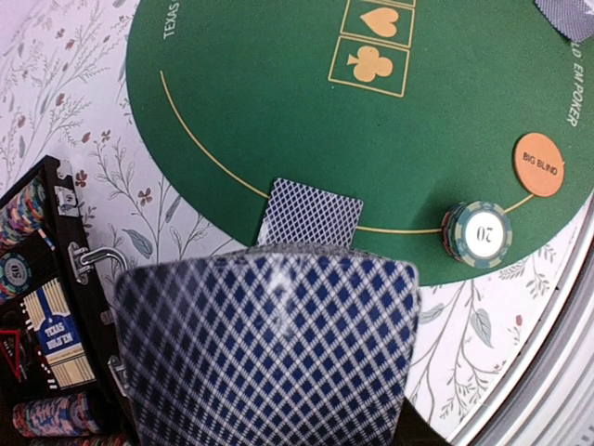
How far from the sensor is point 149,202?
0.23 metres

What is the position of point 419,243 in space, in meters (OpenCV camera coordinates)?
(0.083, 0.017, 0.199)

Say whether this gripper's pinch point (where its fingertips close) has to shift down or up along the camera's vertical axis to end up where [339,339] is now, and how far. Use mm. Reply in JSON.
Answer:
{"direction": "up", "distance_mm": 29}

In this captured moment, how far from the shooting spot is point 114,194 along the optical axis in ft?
0.77

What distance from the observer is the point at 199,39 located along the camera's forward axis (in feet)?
0.76

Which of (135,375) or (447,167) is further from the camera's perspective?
(447,167)

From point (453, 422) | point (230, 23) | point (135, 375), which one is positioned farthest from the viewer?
point (230, 23)

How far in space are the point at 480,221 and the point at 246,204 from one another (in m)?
0.15

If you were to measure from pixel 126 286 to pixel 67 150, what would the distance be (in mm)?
278

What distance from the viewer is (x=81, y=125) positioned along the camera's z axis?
0.806 feet

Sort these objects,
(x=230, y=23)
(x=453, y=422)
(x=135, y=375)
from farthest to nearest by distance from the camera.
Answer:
(x=230, y=23)
(x=453, y=422)
(x=135, y=375)

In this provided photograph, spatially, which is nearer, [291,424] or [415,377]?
[291,424]

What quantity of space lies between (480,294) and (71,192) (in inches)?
13.17

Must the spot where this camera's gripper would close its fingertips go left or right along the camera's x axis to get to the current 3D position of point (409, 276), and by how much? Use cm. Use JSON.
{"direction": "right", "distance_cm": 2.2}

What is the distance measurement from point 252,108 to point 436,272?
0.17m

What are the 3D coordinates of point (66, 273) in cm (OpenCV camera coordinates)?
(-17.7, 4.3, 20.0)

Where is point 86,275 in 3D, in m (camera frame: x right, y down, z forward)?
(-0.167, 0.046, 0.215)

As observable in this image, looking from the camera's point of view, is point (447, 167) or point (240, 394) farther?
point (447, 167)

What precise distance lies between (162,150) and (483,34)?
0.28 metres

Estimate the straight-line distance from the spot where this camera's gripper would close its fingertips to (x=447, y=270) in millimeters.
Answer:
145

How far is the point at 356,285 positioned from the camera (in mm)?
58

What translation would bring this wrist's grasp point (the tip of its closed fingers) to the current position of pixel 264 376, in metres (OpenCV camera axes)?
(-0.006, -0.021, -0.038)

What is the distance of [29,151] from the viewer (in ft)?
0.84

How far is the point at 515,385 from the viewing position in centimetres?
19.7

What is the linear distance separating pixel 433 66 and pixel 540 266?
0.560 feet

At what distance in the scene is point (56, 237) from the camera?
20.3 centimetres

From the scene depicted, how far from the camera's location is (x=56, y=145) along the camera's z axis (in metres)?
0.25
